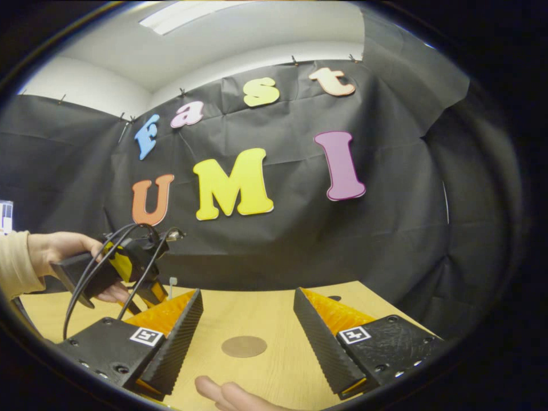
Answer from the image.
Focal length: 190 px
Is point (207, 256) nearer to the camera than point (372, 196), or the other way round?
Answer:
Going with point (372, 196).
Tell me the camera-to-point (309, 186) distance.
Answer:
Its depth is about 66.1 cm.
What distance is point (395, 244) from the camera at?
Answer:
About 55.5 cm from the camera.
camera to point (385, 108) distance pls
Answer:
Depth: 59.3 cm.
